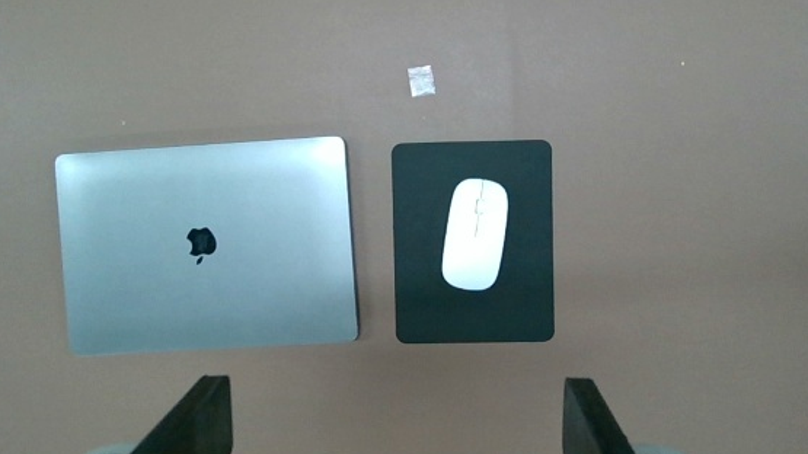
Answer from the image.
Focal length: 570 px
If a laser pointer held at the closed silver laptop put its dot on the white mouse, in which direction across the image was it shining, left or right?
Right.
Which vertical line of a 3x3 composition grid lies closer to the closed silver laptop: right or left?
Left.
